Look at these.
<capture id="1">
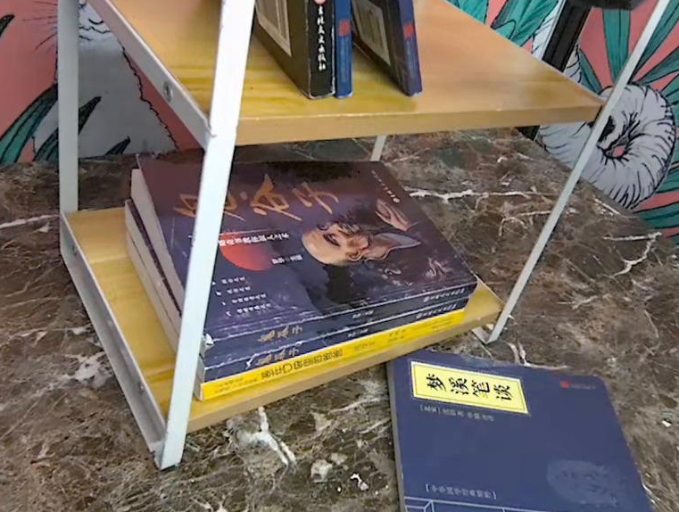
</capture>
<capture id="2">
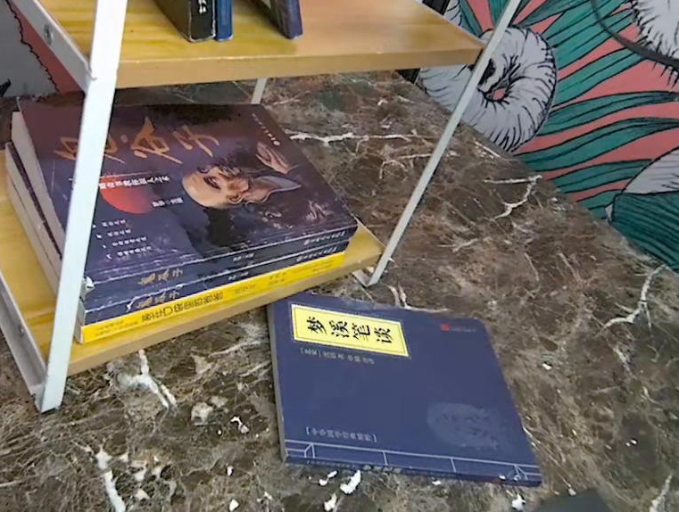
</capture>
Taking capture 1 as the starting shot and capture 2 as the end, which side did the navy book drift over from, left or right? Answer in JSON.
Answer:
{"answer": "right"}
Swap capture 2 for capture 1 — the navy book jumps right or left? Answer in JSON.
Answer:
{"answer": "right"}
